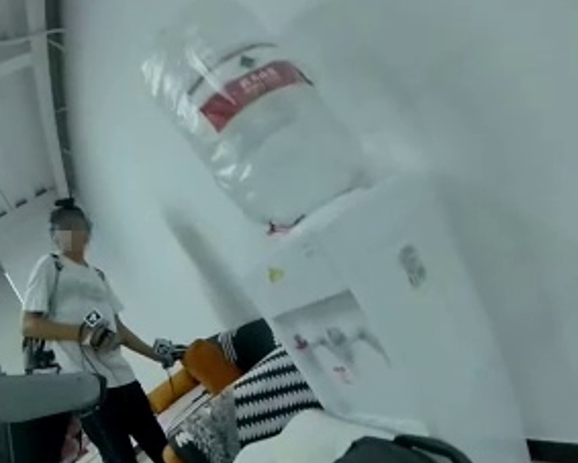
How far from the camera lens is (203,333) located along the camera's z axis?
206.3 cm

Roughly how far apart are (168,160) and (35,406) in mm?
1350

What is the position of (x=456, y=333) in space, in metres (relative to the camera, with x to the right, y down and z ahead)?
(0.302, 0.165, 0.494)

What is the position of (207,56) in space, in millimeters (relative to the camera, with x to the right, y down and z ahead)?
(-135, -310, 535)

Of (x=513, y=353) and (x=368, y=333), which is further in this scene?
(x=513, y=353)

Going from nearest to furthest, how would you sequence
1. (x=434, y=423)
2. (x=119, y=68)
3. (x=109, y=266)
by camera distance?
(x=434, y=423)
(x=119, y=68)
(x=109, y=266)

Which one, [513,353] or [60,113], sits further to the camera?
[60,113]

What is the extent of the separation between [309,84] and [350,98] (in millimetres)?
137

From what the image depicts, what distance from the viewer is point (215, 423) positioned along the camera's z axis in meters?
0.762

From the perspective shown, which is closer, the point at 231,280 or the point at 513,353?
the point at 513,353

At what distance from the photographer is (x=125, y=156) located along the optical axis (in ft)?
5.584

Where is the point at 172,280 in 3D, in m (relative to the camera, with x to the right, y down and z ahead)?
(-0.791, 0.304, 2.021)

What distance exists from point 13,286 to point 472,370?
3.760m

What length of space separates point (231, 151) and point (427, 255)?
375mm

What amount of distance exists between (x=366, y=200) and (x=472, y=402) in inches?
16.37

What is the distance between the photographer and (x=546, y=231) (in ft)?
1.532

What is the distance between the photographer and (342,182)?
0.554m

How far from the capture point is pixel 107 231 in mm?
2800

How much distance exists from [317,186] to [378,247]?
0.161m

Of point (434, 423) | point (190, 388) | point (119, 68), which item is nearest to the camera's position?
point (434, 423)

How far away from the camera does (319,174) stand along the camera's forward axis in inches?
21.41

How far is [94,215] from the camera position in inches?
115.40

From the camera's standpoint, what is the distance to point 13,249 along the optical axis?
2645 mm
